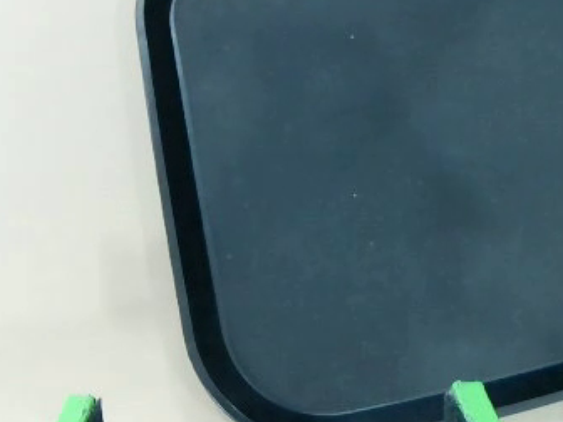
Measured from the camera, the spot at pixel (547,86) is 26.5 centimetres away.
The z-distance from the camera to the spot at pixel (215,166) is 27.2 centimetres.
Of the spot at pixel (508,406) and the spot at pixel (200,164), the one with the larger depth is the spot at pixel (200,164).
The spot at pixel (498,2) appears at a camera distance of 27.6 centimetres.
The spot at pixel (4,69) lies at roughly 30.1 centimetres from the camera.
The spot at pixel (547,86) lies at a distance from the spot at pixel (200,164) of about 16.7 centimetres.
